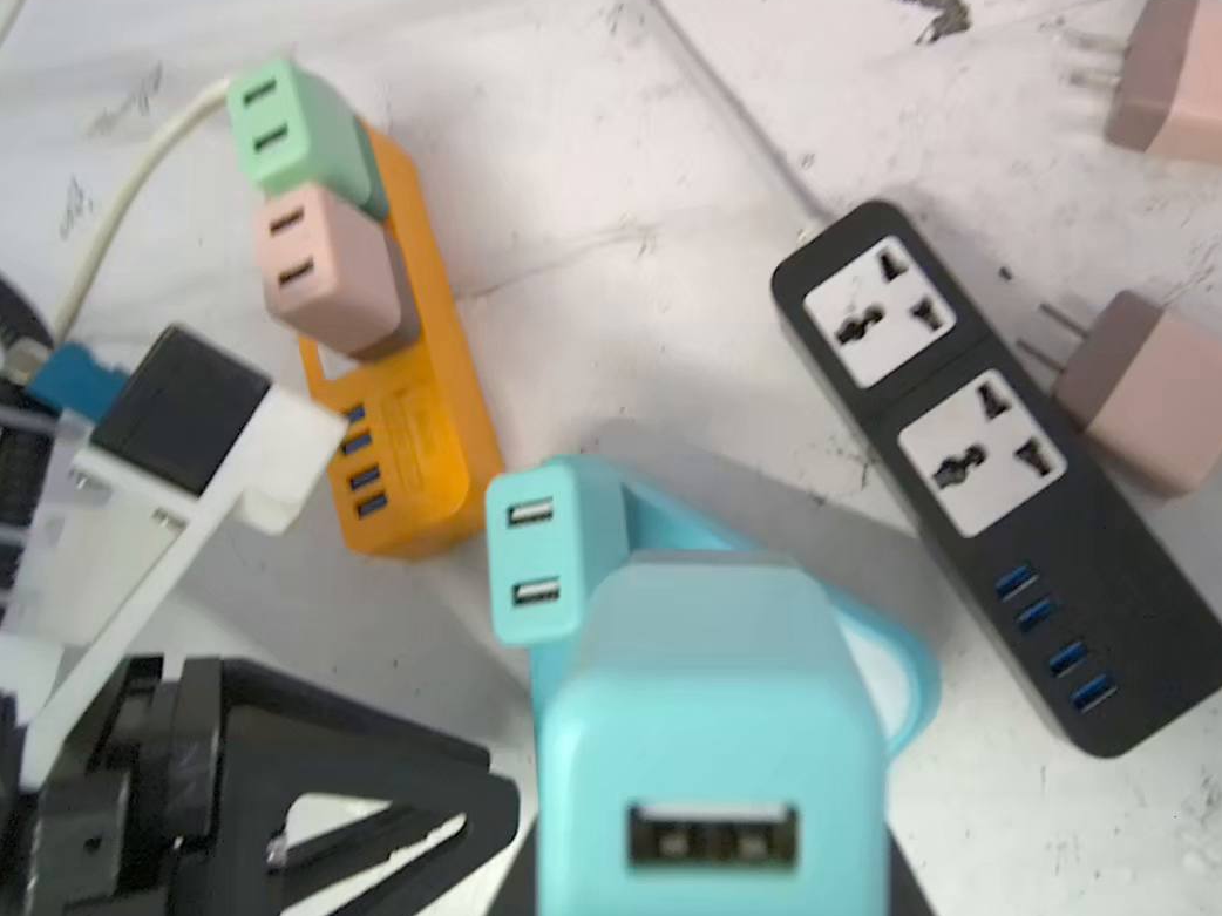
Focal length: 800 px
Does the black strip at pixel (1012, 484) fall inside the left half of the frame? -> no
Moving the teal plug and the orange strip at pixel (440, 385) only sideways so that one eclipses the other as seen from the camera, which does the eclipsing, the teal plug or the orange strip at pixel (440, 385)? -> the teal plug
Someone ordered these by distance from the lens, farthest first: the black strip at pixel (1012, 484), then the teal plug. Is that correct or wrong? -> correct
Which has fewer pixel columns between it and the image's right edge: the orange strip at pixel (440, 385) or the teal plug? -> the teal plug
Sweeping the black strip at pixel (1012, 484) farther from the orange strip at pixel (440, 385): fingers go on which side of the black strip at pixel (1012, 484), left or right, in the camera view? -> left
